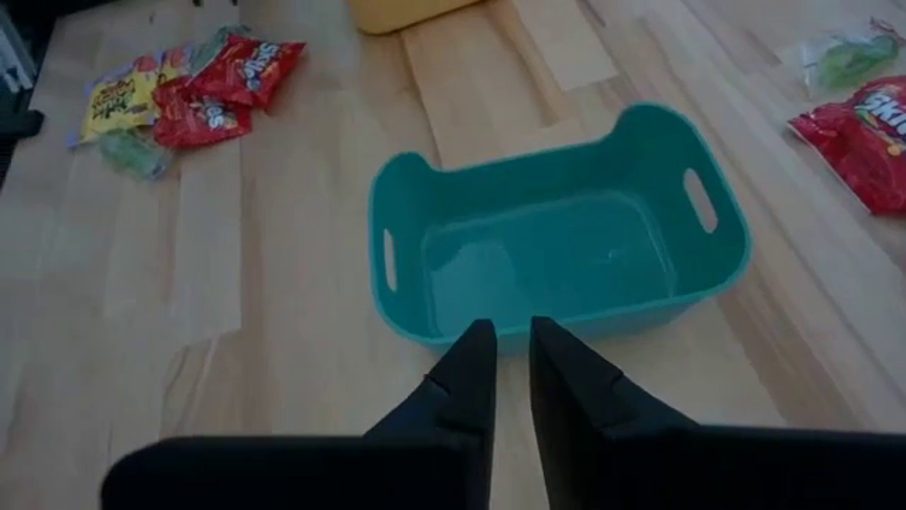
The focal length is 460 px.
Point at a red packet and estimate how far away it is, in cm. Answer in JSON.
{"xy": [244, 75], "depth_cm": 34.3}
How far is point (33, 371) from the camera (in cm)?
27.3
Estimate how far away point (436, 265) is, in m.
0.26
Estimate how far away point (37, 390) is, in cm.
26.6
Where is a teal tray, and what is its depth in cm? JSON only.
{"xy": [561, 234], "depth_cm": 25.7}
